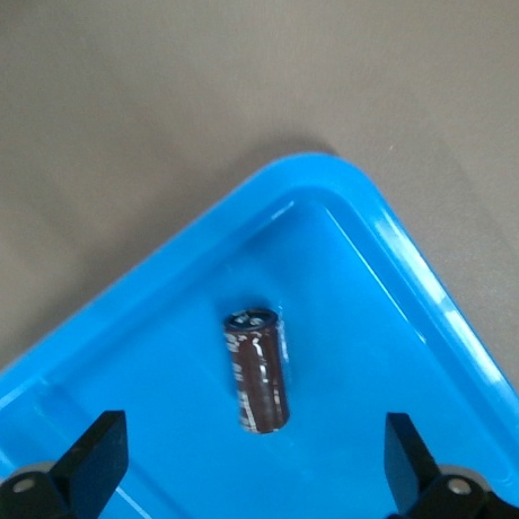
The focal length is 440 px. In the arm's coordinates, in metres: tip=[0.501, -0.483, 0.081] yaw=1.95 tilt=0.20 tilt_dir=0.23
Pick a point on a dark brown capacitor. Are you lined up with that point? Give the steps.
Dark brown capacitor: pixel (256, 371)
Going straight down, the gripper lands at: (266, 360)
Error right in the picture ≈ -0.006 m
Error up in the picture ≈ -0.006 m
Picture right, in the arm's axes = (cos(yaw), sin(yaw)) = (cos(1.95), sin(1.95)) = (-0.370, 0.929)
Picture up, in the arm's axes = (-sin(yaw), cos(yaw)) = (-0.929, -0.370)
Move = error right * picture right + error up * picture up = -0.006 * (-0.370, 0.929) + (-0.006) * (-0.929, -0.370) = (0.008, -0.003) m
Goal = tip + move = (0.501, -0.483) + (0.008, -0.003) = (0.509, -0.486) m
Distance to move = sqrt(0.008^2 + (-0.003)^2) = 0.009 m
Lined up (within 0.02 m)? 0.009 < 0.02, so yes
